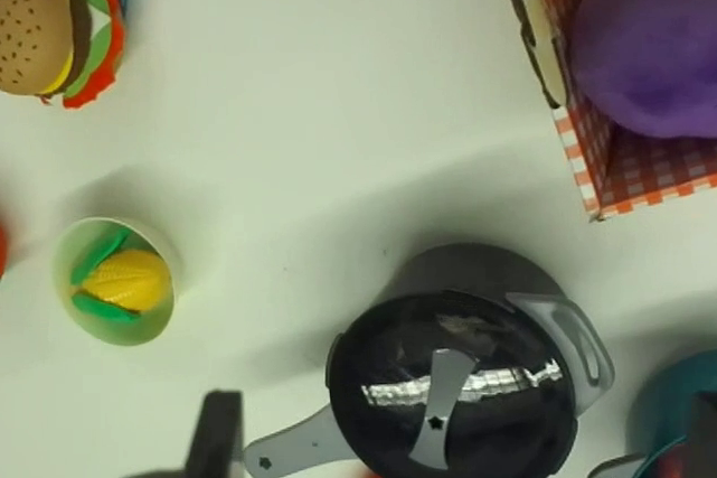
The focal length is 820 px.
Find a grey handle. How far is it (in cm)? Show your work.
Pixel: (553, 310)
Edge pixels: (539, 294), (601, 395)
Span in pixels = sqrt((601 - 539)^2 + (395 - 294)^2) = 119 px
Real span ≈ 5.2 cm
Depth = focal length * real span / span in pixels = 820 * 5.2 / 119 = 35.8 cm
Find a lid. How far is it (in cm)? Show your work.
Pixel: (449, 381)
Edge pixels: (333, 413), (572, 386)
Span in pixels = sqrt((572 - 333)^2 + (413 - 386)^2) = 241 px
Real span ≈ 11.1 cm
Depth = focal length * real span / span in pixels = 820 * 11.1 / 241 = 37.8 cm
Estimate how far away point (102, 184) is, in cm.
48.3
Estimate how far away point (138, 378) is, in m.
0.539
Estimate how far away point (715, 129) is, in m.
0.285
